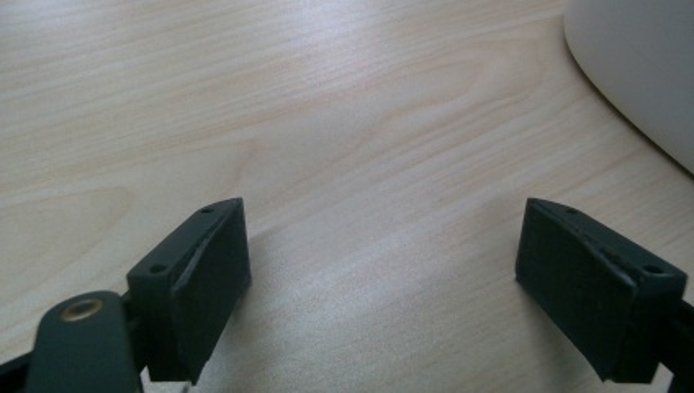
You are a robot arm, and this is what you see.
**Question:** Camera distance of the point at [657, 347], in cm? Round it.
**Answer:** 6 cm

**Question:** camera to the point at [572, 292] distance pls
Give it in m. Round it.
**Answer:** 0.08 m

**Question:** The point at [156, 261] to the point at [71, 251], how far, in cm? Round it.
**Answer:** 7 cm

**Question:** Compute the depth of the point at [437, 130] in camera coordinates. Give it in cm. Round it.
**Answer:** 14 cm

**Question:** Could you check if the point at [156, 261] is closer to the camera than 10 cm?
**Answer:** yes

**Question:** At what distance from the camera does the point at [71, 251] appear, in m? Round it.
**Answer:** 0.11 m

